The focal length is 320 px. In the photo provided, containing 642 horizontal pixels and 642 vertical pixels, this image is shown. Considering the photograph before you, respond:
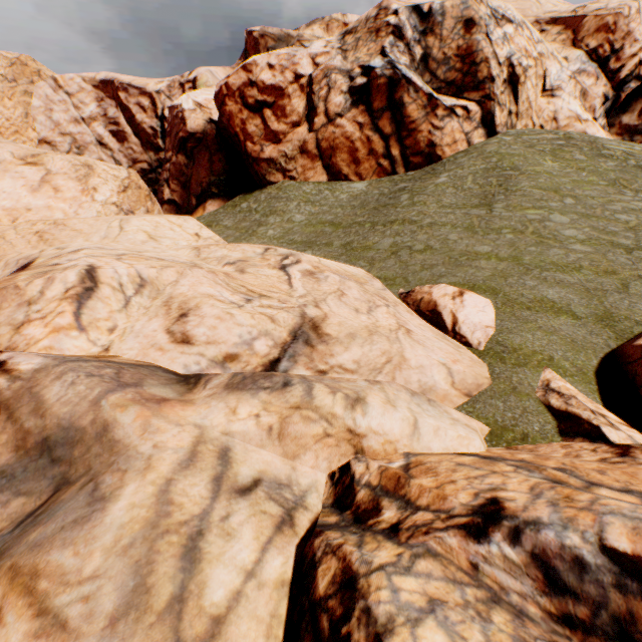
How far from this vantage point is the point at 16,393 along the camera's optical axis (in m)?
5.11

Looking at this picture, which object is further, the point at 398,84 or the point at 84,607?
the point at 398,84

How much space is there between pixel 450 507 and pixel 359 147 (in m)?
31.3

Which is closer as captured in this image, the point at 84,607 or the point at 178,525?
the point at 84,607

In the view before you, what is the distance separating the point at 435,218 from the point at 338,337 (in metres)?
13.8

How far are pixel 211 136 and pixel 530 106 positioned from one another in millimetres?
33521

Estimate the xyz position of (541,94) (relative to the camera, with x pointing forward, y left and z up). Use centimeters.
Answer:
(3653, -2506, 2574)

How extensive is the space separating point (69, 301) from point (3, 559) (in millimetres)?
6187

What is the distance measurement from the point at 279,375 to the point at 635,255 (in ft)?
49.8

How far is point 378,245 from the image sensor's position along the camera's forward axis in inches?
709

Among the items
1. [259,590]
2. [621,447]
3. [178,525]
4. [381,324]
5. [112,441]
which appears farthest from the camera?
[381,324]

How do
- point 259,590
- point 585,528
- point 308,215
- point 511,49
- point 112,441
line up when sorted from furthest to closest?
point 511,49
point 308,215
point 112,441
point 259,590
point 585,528

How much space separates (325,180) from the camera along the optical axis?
100ft

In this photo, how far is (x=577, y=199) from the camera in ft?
59.6

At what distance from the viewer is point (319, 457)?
5617 mm

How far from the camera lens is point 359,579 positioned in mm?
3078

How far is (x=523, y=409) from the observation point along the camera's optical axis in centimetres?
750

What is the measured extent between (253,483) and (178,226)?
1587cm

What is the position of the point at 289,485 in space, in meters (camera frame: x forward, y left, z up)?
(5.16, 0.51, -2.63)

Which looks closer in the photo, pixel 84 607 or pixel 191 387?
pixel 84 607

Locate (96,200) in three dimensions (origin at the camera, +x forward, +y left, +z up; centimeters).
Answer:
(2197, 1534, 827)

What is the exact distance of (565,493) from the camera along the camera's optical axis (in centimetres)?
346

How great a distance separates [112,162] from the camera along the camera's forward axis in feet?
159
